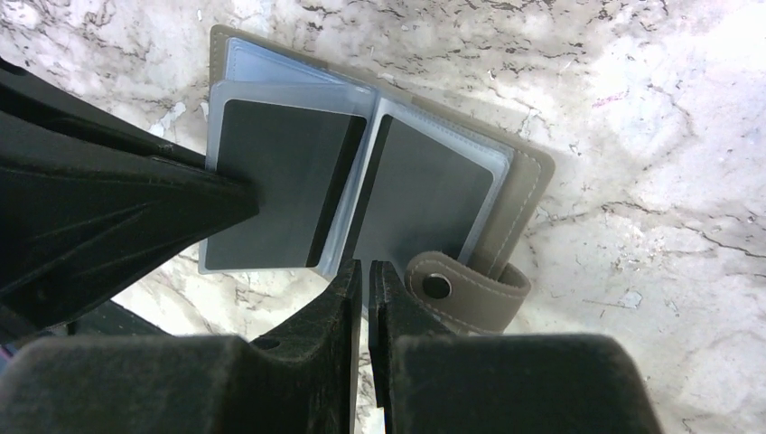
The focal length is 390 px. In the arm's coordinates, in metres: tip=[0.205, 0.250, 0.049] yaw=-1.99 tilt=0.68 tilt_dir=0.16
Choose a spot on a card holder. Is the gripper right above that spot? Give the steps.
Card holder: pixel (466, 285)
Where the gripper would land: (387, 249)
Error right in the picture ≈ 0.040 m
Error up in the picture ≈ 0.005 m (measured parallel to the ground, though from here the point appears below the landing spot)
Picture right, in the arm's axes = (cos(yaw), sin(yaw)) = (cos(-1.99), sin(-1.99)) = (-0.407, -0.913)
Picture up, in the arm's axes = (-sin(yaw), cos(yaw)) = (0.913, -0.407)
Move = error right × picture right + error up × picture up = 0.040 × (-0.407, -0.913) + 0.005 × (0.913, -0.407) = (-0.012, -0.039) m
Target = tip + move = (0.205, 0.250) + (-0.012, -0.039) = (0.193, 0.211) m
Length of the move = √((-0.012)² + (-0.039)²) = 0.041 m
Lined up (within 0.02 m)? 0.041 ≥ 0.02, so no
